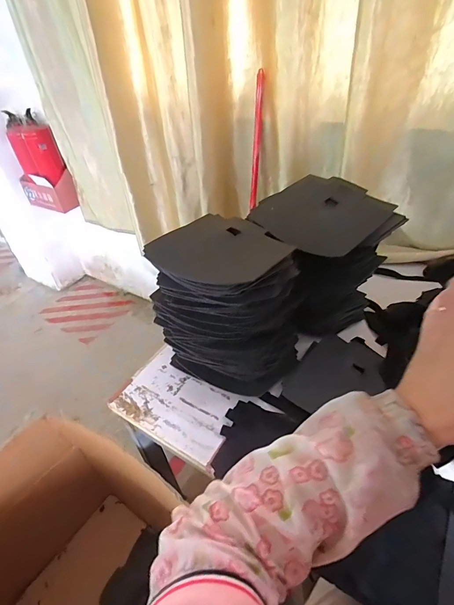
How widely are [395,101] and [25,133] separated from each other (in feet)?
5.121

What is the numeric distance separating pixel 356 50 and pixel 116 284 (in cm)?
183.0

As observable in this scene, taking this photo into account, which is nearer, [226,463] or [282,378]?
[226,463]

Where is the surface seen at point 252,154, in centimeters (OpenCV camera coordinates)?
(8.6, -49.3, 114.0)

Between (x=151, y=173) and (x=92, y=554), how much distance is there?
4.586 ft

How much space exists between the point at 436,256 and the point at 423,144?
1.058 feet

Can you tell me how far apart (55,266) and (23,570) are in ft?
5.110

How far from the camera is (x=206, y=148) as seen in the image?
1120 mm

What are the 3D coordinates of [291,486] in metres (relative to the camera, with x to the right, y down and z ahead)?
(0.051, 0.146, 0.272)

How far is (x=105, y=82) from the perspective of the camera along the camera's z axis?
1178 millimetres

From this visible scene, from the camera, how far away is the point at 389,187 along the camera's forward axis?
955 millimetres

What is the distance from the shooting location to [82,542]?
3.731 feet

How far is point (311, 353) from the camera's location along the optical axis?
76.1cm

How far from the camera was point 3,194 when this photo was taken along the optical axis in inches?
73.12

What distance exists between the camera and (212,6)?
913 mm

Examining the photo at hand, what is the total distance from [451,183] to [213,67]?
731mm

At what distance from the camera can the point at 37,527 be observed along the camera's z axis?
107.6cm

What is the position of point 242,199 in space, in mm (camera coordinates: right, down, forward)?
(55, -375, 1252)

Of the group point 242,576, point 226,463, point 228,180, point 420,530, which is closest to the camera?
point 242,576

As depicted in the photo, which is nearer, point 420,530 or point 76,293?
point 420,530

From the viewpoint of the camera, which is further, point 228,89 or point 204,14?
point 228,89

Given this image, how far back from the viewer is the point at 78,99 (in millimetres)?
1391

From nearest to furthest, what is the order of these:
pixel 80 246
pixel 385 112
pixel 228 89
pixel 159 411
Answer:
pixel 159 411 → pixel 385 112 → pixel 228 89 → pixel 80 246
